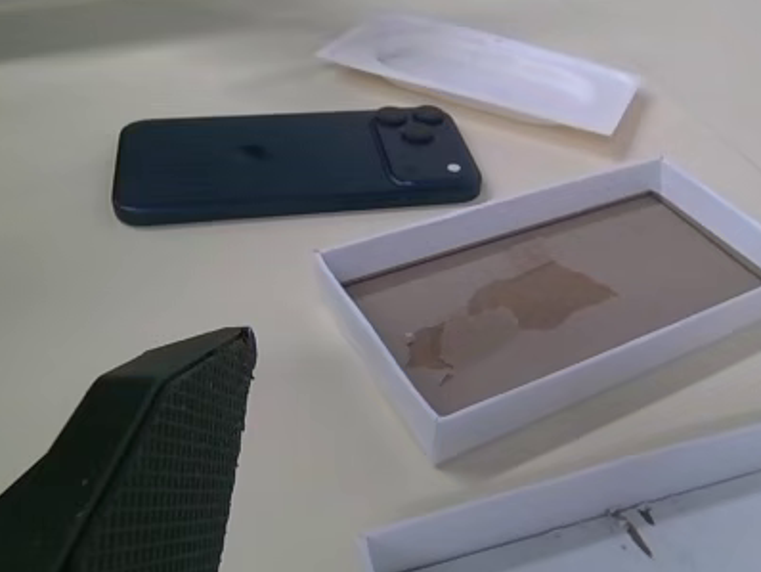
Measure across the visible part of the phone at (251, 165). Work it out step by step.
Physical size ≈ 15.7 cm
Edges: (115, 175), (470, 151)
Size in the image = √((470 − 115)² + (175 − 151)²) = 356 px
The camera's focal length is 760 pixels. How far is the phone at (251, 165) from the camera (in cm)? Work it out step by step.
Depth = focal length × physical size / size in the image = 760 × 15.7 / 356 = 33.5 cm
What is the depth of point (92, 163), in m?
0.344
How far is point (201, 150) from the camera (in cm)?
33.6
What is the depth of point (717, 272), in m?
0.304
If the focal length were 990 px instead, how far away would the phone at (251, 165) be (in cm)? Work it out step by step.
Depth = focal length × physical size / size in the image = 990 × 15.7 / 356 = 43.7 cm
